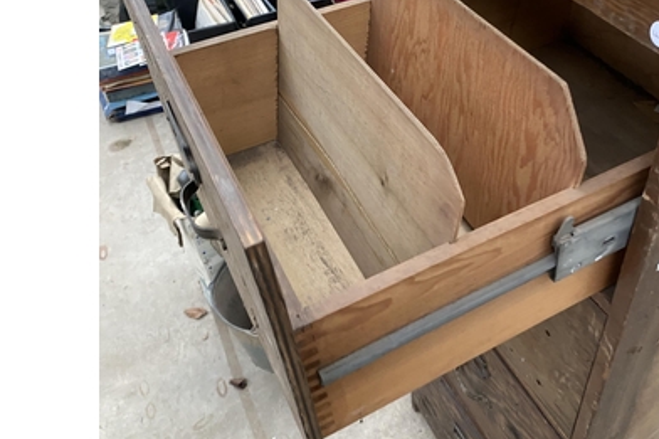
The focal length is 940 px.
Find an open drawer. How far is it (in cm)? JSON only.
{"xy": [394, 185], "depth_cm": 126.2}
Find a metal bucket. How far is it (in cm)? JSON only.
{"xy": [236, 317], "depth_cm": 182.8}
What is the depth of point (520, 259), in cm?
113.9
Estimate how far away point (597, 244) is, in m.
1.17
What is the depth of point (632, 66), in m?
1.52
